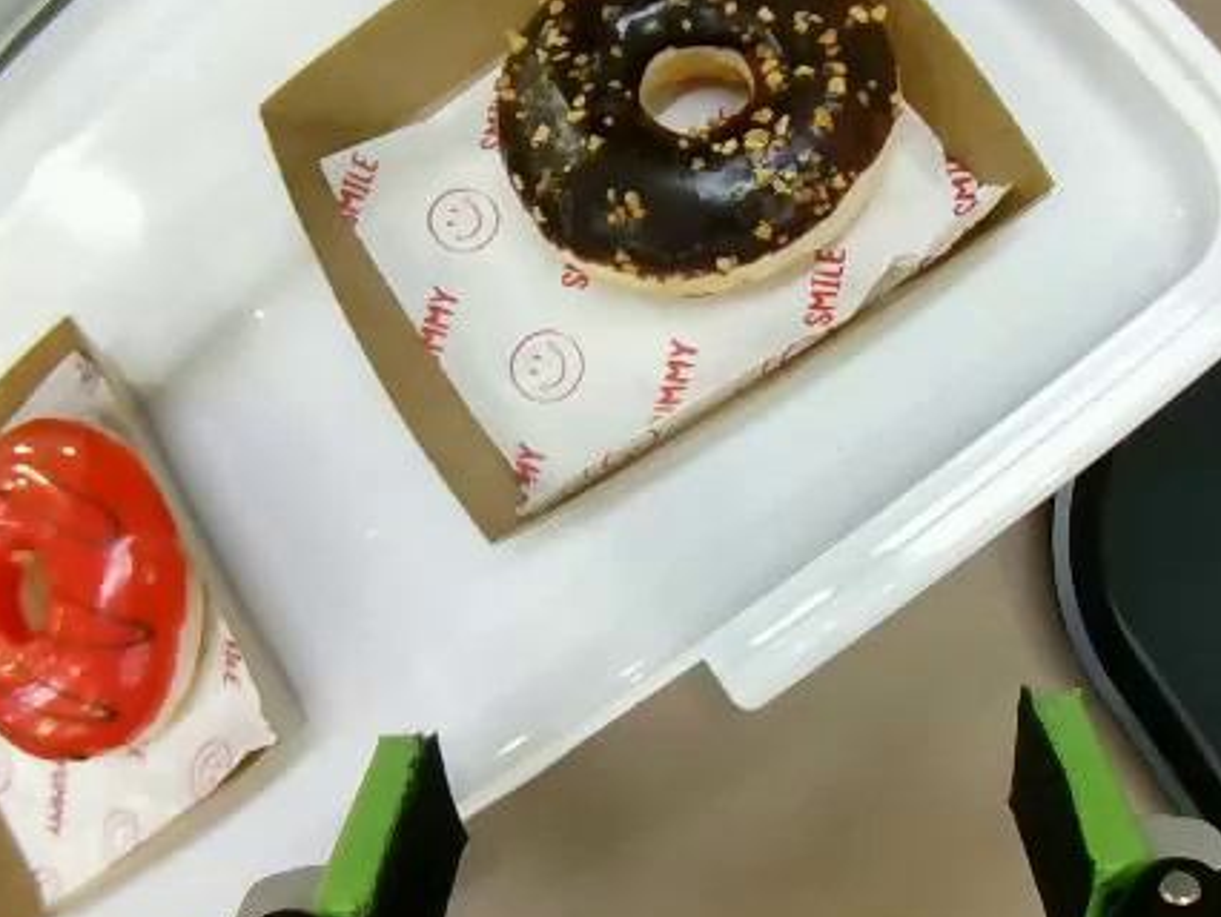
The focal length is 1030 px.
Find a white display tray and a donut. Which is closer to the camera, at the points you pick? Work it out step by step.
White display tray: at (96, 187), depth ≈ 28.5 cm
Donut: at (689, 213), depth ≈ 21.2 cm
Comparison: 21.2 < 28.5
Answer: donut
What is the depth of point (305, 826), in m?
0.248
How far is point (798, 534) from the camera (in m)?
0.236
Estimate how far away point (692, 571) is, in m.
0.240
